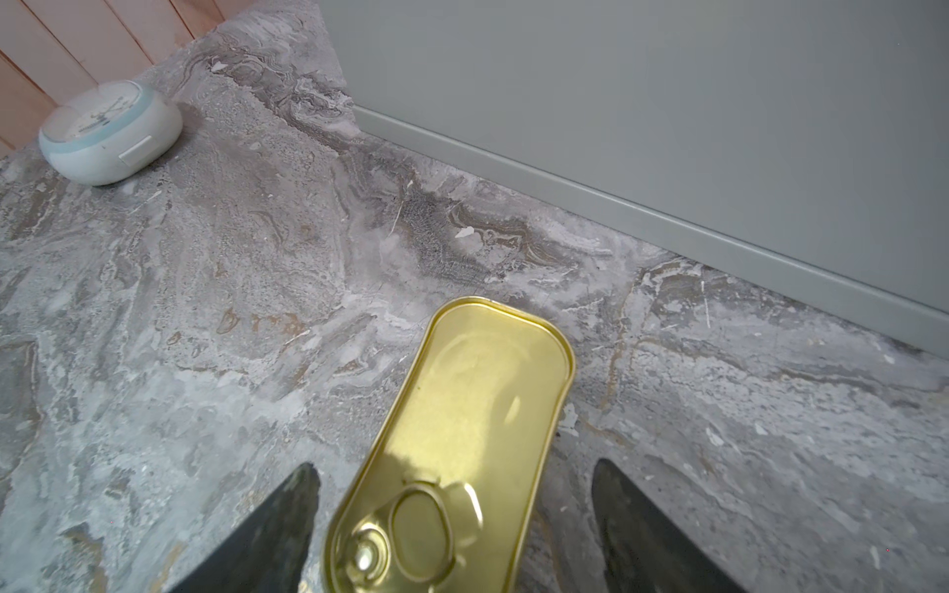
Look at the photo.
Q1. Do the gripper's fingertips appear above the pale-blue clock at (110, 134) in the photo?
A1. No

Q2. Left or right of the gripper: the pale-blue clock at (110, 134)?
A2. Left!

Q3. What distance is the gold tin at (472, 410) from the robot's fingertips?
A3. approx 2.2 centimetres

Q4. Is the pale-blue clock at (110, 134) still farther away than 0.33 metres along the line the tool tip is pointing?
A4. no

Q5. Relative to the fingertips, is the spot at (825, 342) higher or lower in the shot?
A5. Higher

